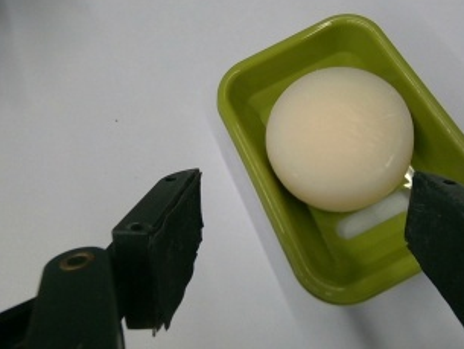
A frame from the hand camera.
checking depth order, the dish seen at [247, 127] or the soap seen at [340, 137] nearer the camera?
The soap
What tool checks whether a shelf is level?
A spirit level
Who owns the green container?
The photo can't tell me who owns it.
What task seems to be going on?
Picking up soap from, or placing it in, a dish
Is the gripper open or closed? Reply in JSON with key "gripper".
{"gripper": "open"}
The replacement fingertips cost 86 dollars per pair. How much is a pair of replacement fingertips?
A pair of replacement fingertips costs 86 dollars.
